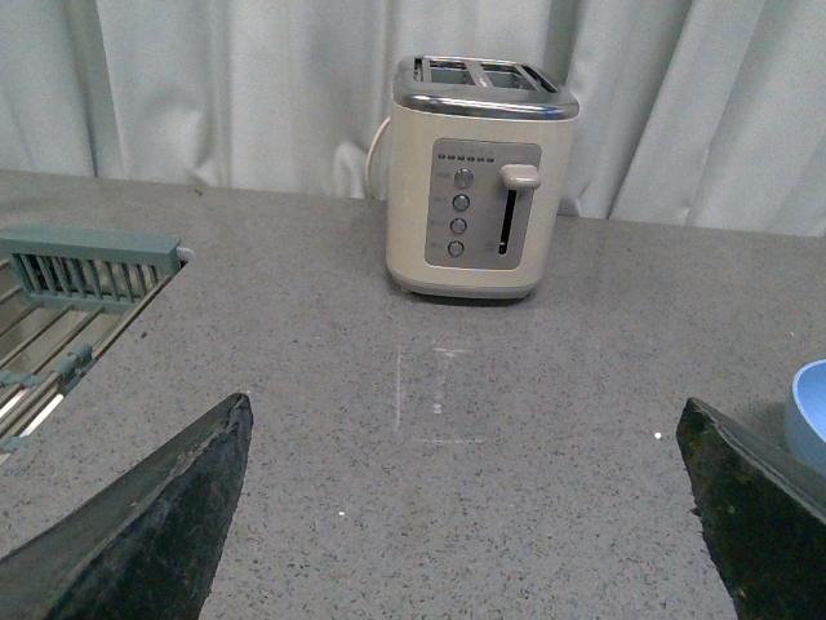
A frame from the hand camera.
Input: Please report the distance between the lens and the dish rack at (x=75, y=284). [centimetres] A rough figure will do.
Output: approximately 60 cm
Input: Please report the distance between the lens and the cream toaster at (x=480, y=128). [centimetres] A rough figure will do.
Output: approximately 40 cm
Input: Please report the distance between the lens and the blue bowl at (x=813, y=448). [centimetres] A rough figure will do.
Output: approximately 31 cm
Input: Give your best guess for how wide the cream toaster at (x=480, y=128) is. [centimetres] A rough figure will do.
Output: approximately 14 cm
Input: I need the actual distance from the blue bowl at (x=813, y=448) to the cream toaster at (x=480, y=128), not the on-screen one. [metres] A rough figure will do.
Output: approximately 0.31 m
